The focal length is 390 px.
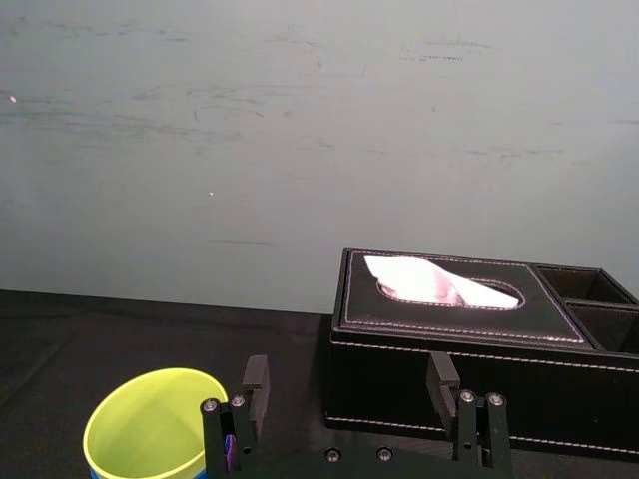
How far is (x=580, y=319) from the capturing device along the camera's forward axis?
0.30 metres

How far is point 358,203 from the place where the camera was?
64.0 centimetres

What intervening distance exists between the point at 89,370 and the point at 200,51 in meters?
0.45

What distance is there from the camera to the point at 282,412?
12.39 inches

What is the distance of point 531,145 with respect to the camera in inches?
22.56

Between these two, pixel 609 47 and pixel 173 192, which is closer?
pixel 609 47

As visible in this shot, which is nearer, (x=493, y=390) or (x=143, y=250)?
(x=493, y=390)

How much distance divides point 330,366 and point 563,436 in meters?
0.18

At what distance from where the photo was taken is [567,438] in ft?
0.92

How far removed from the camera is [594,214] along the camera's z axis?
60.8 cm

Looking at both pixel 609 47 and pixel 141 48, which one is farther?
pixel 141 48

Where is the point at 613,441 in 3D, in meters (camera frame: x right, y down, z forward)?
(0.206, 0.139, 0.277)

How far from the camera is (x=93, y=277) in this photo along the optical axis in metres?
0.76

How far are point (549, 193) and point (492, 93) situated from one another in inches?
7.10

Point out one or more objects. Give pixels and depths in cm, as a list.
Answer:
- yellow-green cup (155, 418): 21.8 cm
- tissue box (439, 329): 26.5 cm

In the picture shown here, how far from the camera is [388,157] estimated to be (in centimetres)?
60.3

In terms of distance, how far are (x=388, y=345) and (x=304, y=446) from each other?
0.10 metres

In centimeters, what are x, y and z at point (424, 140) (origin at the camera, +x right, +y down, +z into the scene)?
(15.1, -15.8, 58.6)
